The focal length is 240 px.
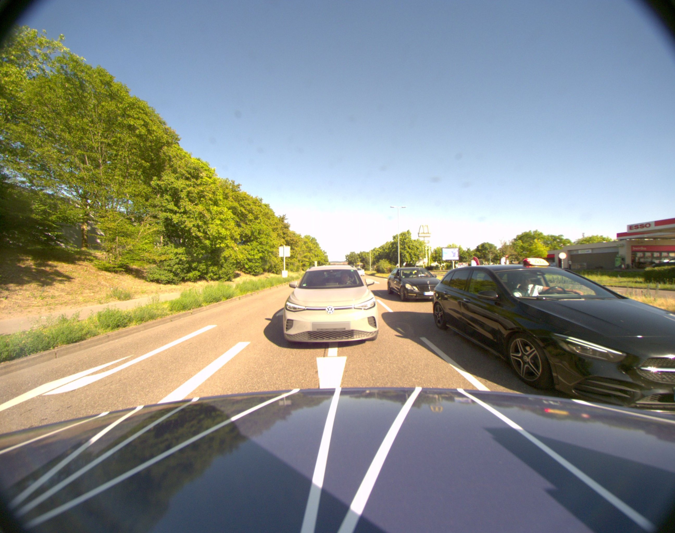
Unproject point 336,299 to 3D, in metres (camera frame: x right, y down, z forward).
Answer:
(-0.06, 0.61, 4.78)

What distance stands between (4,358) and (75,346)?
1134mm

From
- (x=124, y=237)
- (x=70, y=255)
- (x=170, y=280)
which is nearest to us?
(x=70, y=255)

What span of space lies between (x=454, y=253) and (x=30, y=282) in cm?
5784

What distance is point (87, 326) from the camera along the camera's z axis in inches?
247

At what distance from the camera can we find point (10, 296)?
824 cm

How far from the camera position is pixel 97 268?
41.1 feet

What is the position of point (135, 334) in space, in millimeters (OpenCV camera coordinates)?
(-5380, 1735, 6275)

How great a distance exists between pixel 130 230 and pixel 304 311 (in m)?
18.7

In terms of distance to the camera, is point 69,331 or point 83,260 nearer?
point 69,331

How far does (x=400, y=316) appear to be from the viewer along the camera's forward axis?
7.75 meters

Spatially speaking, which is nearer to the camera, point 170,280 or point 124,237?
point 170,280

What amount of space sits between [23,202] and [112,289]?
492 centimetres

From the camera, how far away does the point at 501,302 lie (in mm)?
4354

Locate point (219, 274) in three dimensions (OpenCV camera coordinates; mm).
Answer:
(-9878, 457, 19683)

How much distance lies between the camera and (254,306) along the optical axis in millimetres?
11174

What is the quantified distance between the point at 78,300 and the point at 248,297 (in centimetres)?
683

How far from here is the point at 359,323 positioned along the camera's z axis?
4.22m

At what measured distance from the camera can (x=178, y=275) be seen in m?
16.3

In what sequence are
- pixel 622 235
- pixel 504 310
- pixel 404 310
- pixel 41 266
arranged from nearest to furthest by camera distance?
1. pixel 504 310
2. pixel 404 310
3. pixel 41 266
4. pixel 622 235

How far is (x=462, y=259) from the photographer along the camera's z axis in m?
64.9

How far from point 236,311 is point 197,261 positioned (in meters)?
10.8
